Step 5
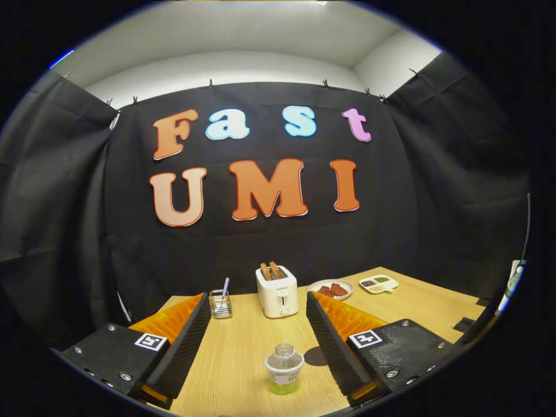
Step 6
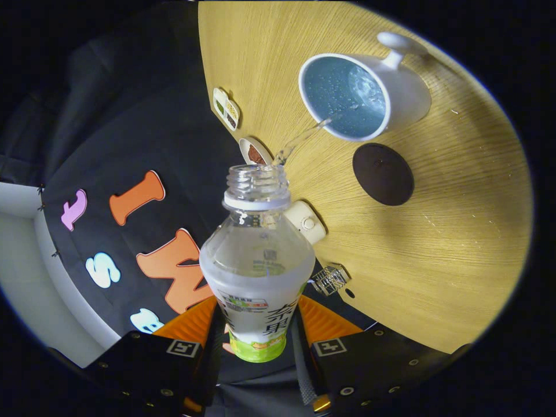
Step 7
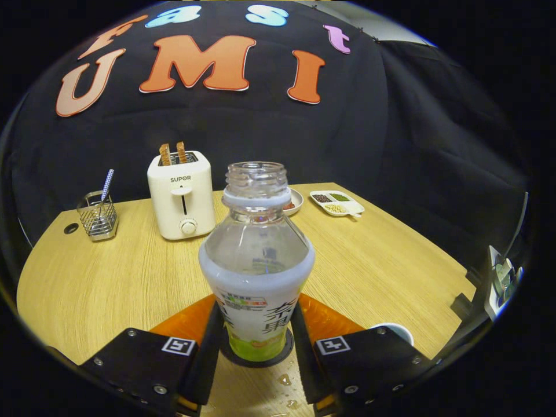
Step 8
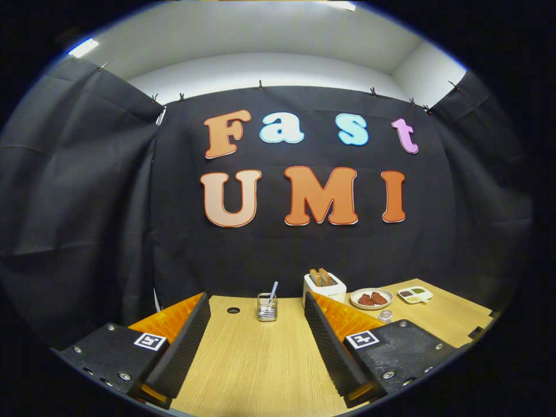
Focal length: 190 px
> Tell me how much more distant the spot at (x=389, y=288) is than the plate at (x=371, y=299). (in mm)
128
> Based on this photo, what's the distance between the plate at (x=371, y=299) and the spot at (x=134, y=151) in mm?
1400
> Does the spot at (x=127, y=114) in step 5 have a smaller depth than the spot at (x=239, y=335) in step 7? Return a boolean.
False
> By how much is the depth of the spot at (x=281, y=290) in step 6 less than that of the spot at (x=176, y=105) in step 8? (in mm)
896
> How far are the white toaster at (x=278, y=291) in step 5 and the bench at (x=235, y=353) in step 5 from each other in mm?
257
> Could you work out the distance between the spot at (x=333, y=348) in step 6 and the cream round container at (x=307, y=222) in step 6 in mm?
389
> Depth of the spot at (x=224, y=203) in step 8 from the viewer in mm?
867
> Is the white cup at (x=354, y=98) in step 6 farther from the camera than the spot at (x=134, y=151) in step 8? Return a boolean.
False
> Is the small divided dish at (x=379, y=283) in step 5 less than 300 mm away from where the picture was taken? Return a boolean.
False
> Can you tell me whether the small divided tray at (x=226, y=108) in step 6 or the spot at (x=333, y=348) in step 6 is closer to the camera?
spot at (x=333, y=348) in step 6
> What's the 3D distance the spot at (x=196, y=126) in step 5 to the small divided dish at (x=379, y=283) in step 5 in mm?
1248
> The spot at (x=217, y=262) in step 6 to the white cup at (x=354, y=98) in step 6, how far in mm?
188
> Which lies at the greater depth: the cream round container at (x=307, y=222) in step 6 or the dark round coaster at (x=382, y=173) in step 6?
cream round container
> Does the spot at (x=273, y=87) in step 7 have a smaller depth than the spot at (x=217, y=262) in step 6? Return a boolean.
False
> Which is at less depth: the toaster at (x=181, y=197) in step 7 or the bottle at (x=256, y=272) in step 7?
bottle
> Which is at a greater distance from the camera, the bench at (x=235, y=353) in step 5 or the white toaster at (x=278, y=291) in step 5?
white toaster
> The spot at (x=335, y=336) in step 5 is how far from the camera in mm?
77
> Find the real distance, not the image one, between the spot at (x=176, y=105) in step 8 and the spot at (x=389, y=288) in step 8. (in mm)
1799
